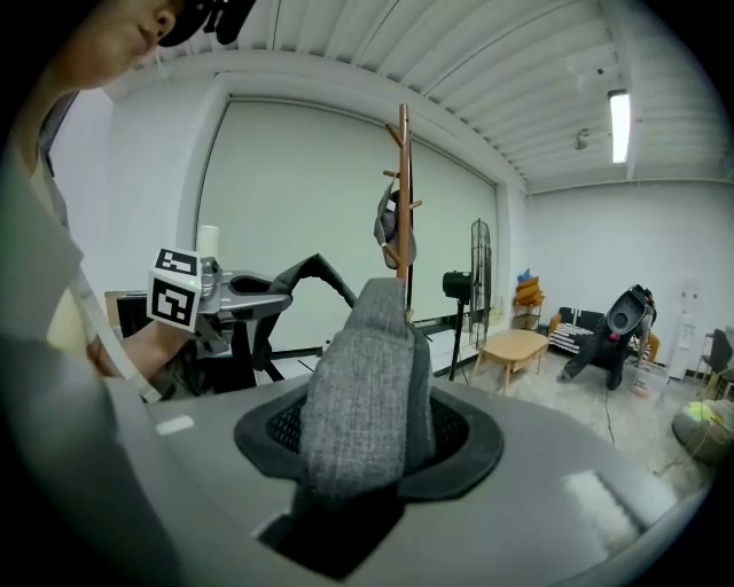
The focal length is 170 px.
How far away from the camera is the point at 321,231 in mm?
1256

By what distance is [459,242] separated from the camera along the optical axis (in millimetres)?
1878

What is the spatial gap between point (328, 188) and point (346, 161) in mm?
320

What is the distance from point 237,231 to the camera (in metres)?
1.014

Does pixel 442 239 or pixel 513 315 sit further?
pixel 513 315

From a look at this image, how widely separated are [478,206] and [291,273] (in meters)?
2.666

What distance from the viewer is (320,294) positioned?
51.58 inches

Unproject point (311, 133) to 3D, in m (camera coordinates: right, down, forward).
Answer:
(-0.485, -1.292, 1.115)

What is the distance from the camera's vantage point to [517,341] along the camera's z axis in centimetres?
145.4

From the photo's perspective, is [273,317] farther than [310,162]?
No

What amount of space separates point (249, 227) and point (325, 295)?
29.60 inches

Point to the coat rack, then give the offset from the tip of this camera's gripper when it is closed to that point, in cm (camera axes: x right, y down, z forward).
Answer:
(403, 196), offset (11.0, -33.5, 38.3)

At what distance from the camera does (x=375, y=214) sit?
1.415 meters

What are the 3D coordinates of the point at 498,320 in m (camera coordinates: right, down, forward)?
(1.902, 0.473, 2.195)

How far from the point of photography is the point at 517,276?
7.509 feet

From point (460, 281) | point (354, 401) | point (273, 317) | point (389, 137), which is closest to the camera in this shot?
point (354, 401)

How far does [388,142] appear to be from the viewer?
1.397 m

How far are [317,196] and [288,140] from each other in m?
0.556
